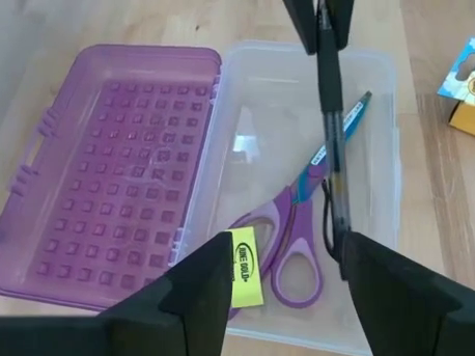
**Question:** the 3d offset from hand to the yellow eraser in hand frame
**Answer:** 1.8 centimeters to the left, then 6.8 centimeters down, then 8.0 centimeters forward

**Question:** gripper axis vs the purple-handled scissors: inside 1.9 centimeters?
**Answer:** no

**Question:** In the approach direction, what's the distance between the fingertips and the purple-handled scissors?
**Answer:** 11.8 centimeters

